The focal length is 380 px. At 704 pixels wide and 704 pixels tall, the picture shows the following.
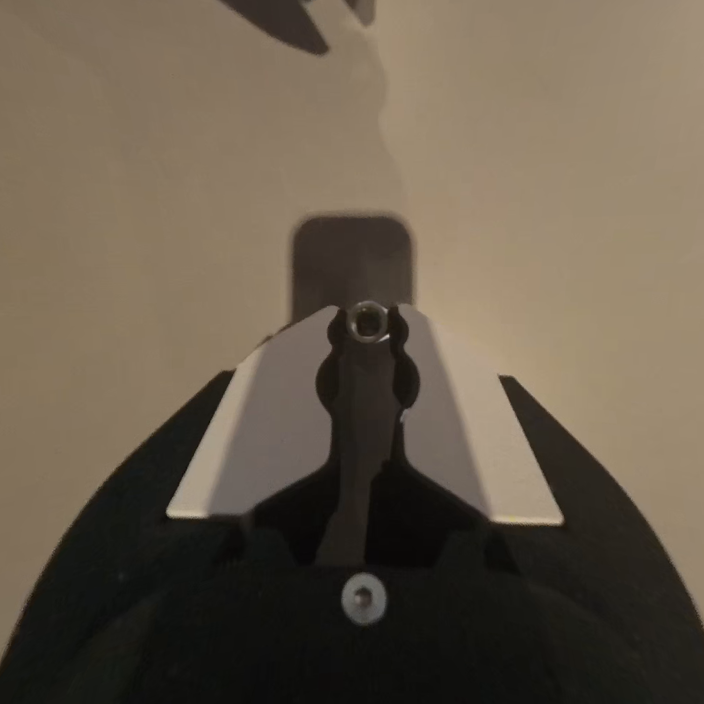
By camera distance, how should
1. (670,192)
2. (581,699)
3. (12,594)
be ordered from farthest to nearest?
(12,594), (670,192), (581,699)

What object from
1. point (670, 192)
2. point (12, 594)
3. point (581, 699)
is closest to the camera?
point (581, 699)

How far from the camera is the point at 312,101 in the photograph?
149mm

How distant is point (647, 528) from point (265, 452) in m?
0.068

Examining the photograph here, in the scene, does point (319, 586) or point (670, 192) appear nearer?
point (319, 586)

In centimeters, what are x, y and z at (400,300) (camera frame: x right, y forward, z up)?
(1.9, 14.4, 2.0)

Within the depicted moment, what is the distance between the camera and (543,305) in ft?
0.453

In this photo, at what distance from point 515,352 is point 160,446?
4.68 inches

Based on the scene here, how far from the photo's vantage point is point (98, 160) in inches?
6.25

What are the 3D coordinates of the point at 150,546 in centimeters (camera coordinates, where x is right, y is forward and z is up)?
(-3.1, 6.1, -3.0)

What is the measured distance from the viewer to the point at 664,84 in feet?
0.440

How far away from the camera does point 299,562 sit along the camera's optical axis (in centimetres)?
14.5

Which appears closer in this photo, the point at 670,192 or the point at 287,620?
the point at 287,620

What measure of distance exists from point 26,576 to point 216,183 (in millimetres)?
172

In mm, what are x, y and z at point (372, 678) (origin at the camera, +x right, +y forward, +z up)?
(3, 44, -37)

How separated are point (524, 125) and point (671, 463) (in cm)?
13.7

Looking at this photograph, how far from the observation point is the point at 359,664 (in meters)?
0.045

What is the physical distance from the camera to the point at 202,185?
15.4 cm

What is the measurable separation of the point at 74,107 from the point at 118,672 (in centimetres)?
20.2

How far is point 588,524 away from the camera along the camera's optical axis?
6.2 centimetres

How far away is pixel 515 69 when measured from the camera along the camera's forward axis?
0.141 m

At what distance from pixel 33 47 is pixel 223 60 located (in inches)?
3.32
